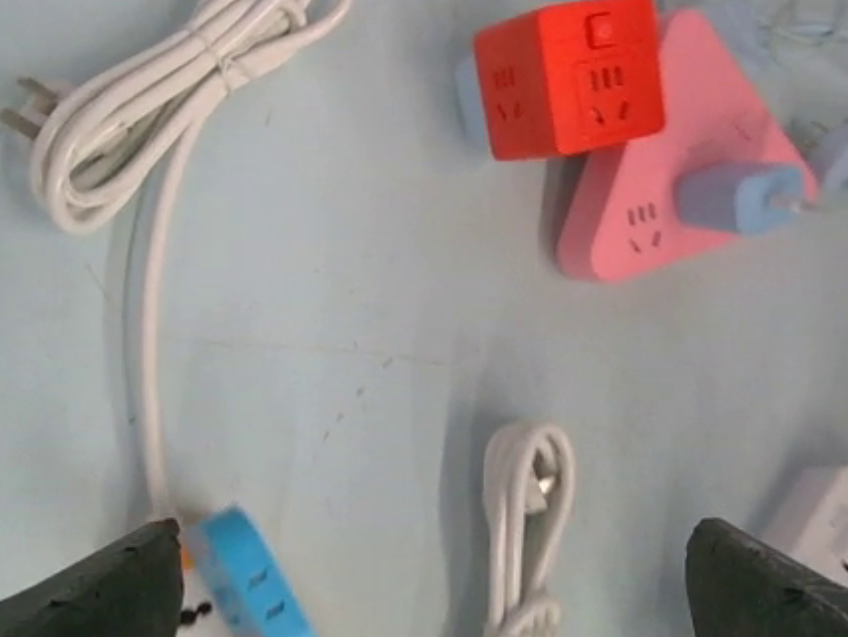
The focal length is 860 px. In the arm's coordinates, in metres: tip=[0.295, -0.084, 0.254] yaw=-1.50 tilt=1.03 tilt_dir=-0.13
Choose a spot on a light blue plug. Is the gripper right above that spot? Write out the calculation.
Light blue plug: pixel (737, 198)
Going straight down, the gripper lands at: (260, 542)
Offset right in the image ~ 0.202 m
Offset up in the image ~ 0.156 m
Image right, in the arm's axes = (cos(yaw), sin(yaw)) = (cos(-1.50), sin(-1.50)) = (0.071, -0.997)
Image up, in the arm's axes = (-sin(yaw), cos(yaw)) = (0.997, 0.071)
Move = offset right * image right + offset up * image up = 0.202 * (0.071, -0.997) + 0.156 * (0.997, 0.071) = (0.170, -0.190) m
Goal = tip + move = (0.295, -0.084) + (0.170, -0.190) = (0.465, -0.274) m
Distance to move = sqrt(0.170**2 + (-0.190)**2) = 0.255 m
Lined up (within 0.02 m)? 0.255 >= 0.02, so no
